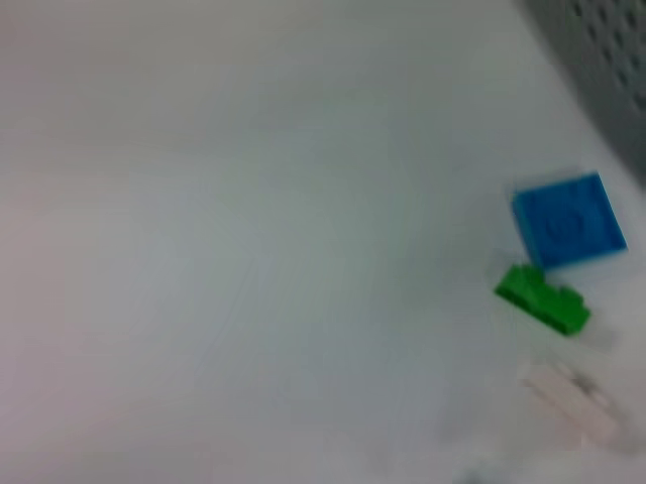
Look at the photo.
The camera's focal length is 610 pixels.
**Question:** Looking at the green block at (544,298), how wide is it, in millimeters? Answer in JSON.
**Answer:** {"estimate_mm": 14}

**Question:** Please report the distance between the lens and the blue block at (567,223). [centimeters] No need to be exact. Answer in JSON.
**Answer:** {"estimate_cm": 23}

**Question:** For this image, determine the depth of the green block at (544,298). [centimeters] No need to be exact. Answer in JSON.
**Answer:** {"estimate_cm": 22}

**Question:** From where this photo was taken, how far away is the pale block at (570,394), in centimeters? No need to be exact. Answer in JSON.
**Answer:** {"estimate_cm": 22}

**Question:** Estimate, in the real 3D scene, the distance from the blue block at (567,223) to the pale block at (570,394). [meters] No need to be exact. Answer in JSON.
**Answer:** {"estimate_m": 0.06}

